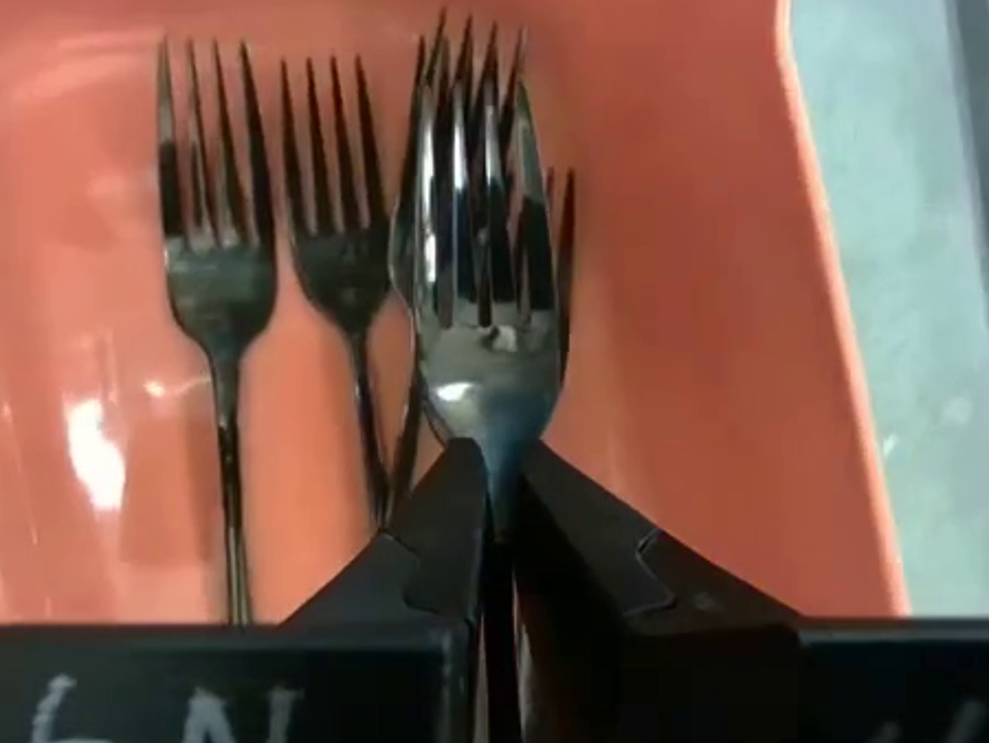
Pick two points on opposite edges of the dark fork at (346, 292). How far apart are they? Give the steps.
True span ≈ 1.8 cm
Edges: (308, 296), (387, 288)
Span in pixels = √((387 − 308)² + (296 − 288)²) = 79 px
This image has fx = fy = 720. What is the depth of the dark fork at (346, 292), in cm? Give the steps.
Distance = focal length × true span ÷ span in pixels = 720 × 1.8 ÷ 79 = 16.4 cm
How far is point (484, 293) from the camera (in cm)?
11.9
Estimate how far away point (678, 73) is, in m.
0.129
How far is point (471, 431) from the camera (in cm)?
11.0
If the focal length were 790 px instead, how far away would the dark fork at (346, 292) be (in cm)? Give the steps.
Distance = focal length × true span ÷ span in pixels = 790 × 1.8 ÷ 79 = 18.0 cm
